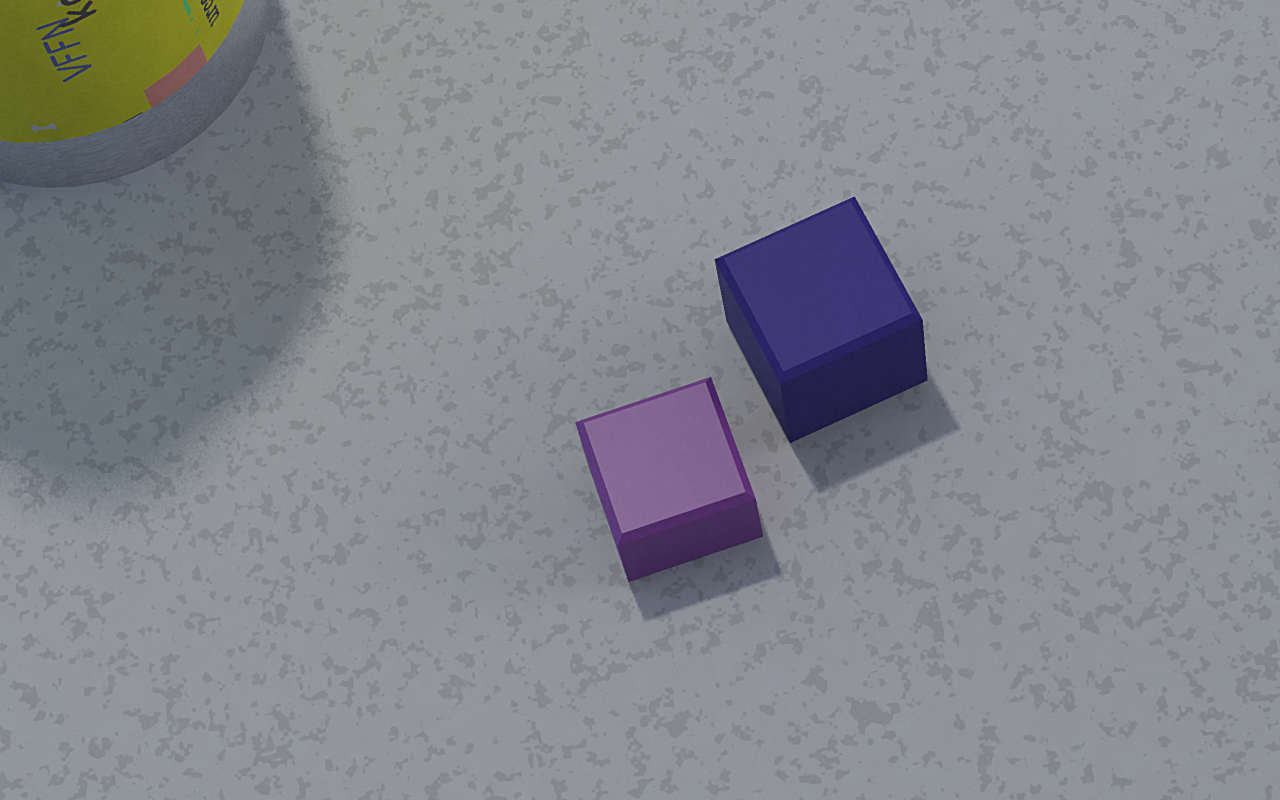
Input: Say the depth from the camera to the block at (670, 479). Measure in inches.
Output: Around 20.7 in.
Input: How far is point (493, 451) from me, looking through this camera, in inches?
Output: Around 21.6 in.
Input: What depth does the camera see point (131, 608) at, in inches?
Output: Around 21.4 in.
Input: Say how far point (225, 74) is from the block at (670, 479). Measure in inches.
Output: Around 4.2 in.
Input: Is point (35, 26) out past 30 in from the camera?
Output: No.
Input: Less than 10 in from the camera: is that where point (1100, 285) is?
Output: No.
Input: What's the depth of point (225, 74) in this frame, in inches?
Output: Around 22.6 in.
